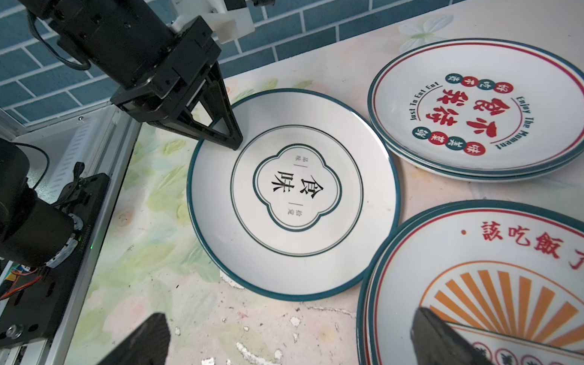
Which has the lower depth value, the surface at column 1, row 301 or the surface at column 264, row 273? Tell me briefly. The surface at column 264, row 273, it seems.
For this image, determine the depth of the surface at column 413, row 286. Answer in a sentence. I'd say 188 millimetres.
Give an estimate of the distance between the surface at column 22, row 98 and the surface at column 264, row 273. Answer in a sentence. The distance is about 614 millimetres.
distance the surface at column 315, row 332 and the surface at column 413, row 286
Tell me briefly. Straight line: 83 millimetres.
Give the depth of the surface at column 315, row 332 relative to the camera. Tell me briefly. Close to 207 millimetres.
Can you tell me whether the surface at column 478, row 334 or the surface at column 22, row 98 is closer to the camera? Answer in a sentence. The surface at column 478, row 334 is nearer the lens.
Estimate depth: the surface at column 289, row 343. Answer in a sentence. It's roughly 206 millimetres from the lens.
